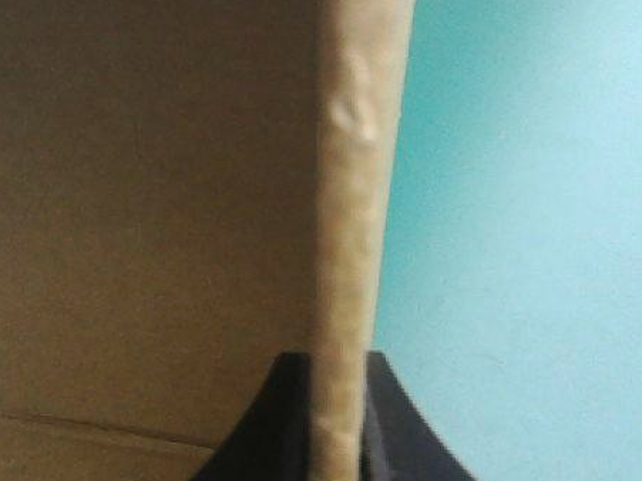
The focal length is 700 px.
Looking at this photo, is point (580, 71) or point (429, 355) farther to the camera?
point (580, 71)

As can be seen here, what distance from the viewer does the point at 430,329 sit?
251 millimetres

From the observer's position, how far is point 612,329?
253 mm

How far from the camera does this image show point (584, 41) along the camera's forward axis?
1.120ft

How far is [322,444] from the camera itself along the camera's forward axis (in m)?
0.093

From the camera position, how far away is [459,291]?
260 mm

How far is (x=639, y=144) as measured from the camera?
30.4cm

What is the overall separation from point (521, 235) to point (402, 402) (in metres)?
0.189

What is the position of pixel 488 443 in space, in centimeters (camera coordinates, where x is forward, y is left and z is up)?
(22.8, -5.4, -6.5)

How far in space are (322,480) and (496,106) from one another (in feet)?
0.830

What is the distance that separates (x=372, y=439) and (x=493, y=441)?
15.1 centimetres

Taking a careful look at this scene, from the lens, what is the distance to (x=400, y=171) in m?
0.292

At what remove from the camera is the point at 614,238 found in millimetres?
275

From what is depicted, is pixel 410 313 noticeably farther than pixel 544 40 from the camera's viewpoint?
No

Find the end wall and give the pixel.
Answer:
[353, 167]

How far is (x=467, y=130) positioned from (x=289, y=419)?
234 mm

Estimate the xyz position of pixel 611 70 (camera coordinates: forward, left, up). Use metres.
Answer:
(0.331, -0.137, 0.080)

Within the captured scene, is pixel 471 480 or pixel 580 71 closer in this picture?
pixel 471 480
